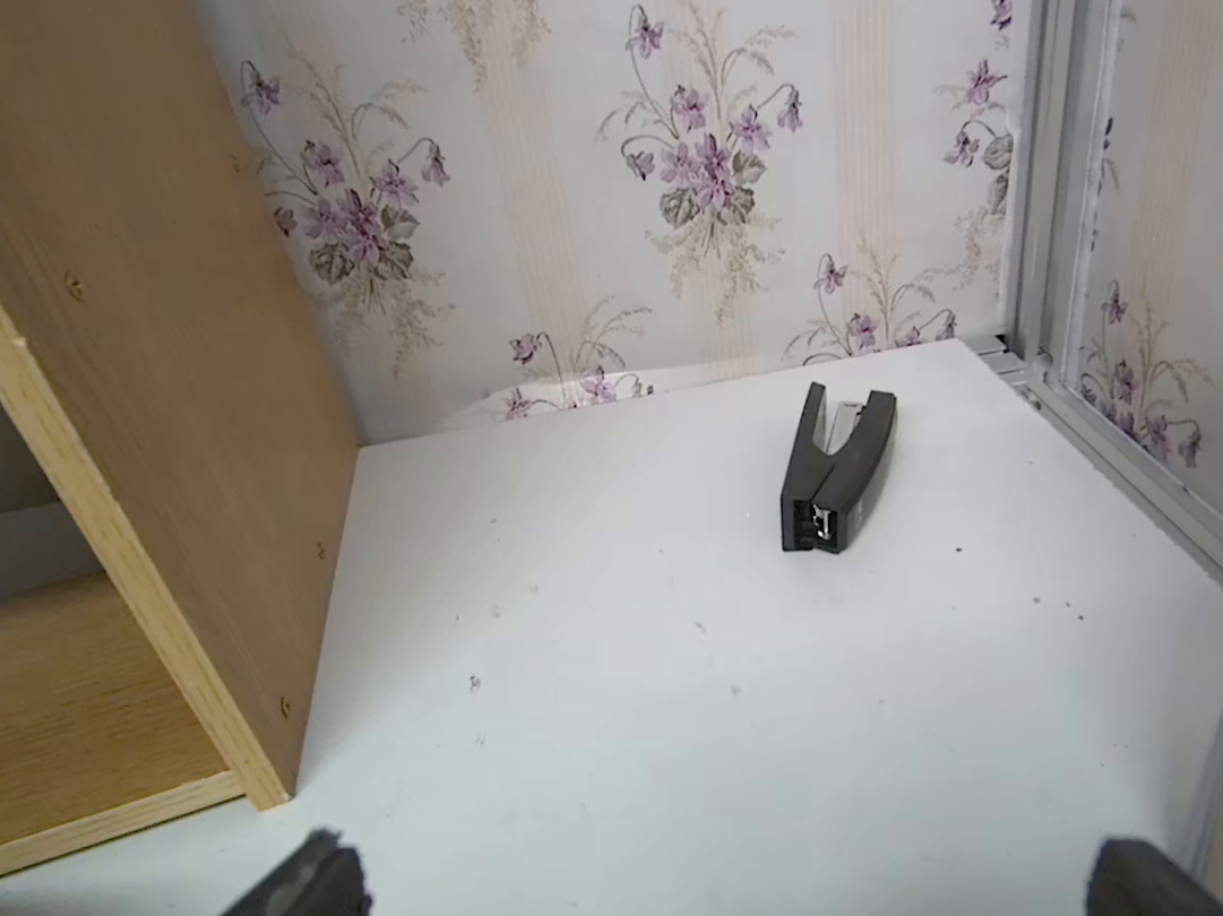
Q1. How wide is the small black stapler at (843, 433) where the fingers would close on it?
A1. The true width of the small black stapler at (843, 433) is 0.042 meters.

